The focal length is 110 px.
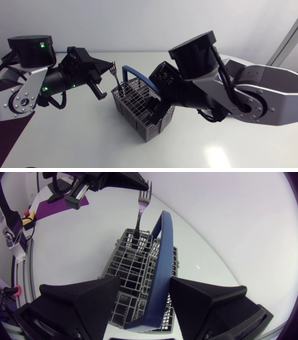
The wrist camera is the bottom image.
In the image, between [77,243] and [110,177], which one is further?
[77,243]

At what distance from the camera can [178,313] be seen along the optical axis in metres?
0.078

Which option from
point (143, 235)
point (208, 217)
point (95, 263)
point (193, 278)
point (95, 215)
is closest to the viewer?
point (143, 235)

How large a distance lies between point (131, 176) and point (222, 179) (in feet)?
2.046

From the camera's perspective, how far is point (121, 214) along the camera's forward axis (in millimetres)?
515

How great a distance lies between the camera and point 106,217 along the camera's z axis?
18.39 inches

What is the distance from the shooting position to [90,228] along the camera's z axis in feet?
1.287

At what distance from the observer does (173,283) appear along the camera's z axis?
9.4cm

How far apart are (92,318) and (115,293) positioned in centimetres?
4.3

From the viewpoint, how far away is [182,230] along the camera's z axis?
60.2 cm

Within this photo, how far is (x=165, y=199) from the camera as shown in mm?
772

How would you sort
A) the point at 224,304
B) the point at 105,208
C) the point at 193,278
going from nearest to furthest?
the point at 224,304, the point at 193,278, the point at 105,208

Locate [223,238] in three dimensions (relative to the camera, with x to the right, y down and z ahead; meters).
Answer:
(0.496, -0.079, 0.528)

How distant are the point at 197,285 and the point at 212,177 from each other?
706mm

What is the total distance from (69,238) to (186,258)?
0.500 meters

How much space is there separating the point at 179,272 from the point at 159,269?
31.7 centimetres

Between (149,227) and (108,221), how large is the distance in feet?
0.643

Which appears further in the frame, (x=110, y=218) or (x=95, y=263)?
(x=110, y=218)

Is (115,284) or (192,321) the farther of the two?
(115,284)

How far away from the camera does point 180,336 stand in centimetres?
23.0

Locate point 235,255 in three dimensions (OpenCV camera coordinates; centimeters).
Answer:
(57.2, 3.2, 48.6)

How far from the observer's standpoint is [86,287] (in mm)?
59

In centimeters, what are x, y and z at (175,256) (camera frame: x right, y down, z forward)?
(7.9, 1.4, 26.2)
